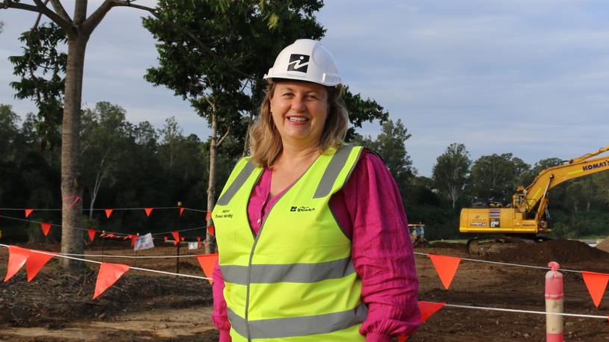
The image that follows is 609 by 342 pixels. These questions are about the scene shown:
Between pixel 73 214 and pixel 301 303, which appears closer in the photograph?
pixel 301 303

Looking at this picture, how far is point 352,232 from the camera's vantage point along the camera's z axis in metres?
2.08

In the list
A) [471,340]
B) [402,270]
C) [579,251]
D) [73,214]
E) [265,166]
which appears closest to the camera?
[402,270]

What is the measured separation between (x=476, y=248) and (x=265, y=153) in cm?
2365

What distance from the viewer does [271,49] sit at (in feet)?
38.5

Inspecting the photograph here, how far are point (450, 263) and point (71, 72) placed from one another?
752cm

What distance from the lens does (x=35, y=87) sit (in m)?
12.8

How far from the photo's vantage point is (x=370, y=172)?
81.9 inches

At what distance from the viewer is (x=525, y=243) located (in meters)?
23.8

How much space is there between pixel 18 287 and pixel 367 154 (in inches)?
381

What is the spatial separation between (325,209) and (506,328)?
7.95 m

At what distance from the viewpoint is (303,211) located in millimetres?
2033

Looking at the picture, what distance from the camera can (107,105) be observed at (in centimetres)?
5648

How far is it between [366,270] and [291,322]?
10.3 inches

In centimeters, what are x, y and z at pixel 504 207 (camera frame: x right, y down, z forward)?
(706, 131, 2451)

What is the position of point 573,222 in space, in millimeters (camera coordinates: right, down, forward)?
(26211, 4998, 67358)

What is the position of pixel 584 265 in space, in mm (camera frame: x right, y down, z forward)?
(8401, 2839, 20718)

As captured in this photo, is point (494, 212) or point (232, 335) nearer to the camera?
point (232, 335)

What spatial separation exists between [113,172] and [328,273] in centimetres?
5266

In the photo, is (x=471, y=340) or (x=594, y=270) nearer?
(x=471, y=340)

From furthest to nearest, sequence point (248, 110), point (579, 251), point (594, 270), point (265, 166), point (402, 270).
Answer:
point (579, 251) > point (594, 270) > point (248, 110) > point (265, 166) > point (402, 270)

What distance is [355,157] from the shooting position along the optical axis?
209 centimetres

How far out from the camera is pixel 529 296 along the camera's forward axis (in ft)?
44.7
